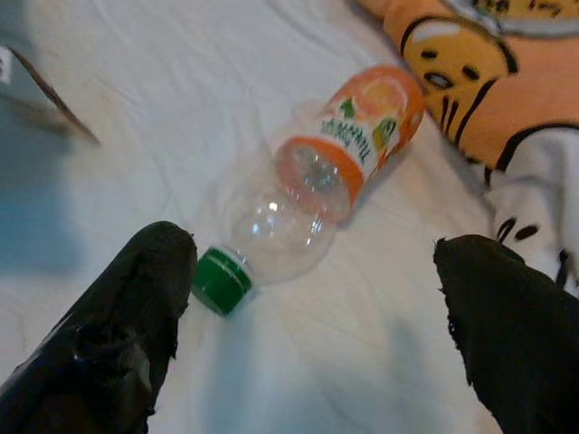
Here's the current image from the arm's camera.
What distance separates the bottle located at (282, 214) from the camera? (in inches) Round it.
approx. 9 inches
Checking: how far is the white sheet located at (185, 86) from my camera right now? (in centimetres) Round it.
approx. 28 centimetres
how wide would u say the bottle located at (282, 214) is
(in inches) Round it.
approx. 2 inches
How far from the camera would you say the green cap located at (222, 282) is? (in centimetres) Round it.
approx. 19 centimetres
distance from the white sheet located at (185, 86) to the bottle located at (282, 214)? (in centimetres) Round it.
approx. 14 centimetres
